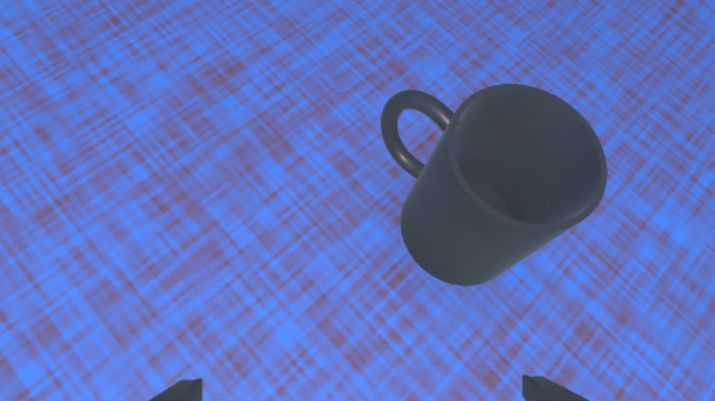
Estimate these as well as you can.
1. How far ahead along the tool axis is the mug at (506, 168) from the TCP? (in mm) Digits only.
153
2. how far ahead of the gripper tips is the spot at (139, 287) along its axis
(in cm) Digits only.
14
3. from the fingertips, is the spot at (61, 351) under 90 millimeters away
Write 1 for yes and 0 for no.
0
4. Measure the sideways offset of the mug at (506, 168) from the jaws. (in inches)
4 right
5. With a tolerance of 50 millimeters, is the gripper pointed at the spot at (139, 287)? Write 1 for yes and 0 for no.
0
